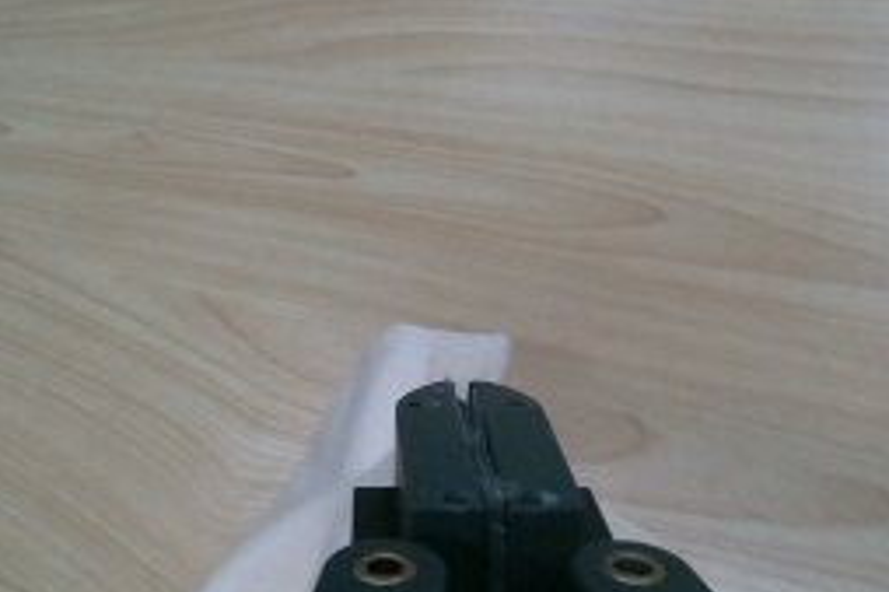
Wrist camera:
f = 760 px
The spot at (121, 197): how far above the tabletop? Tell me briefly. Its height is 0.000m.
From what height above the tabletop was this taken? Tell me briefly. The camera is at 0.158m.
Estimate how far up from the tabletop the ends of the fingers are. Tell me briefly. The drop is 0.060m.
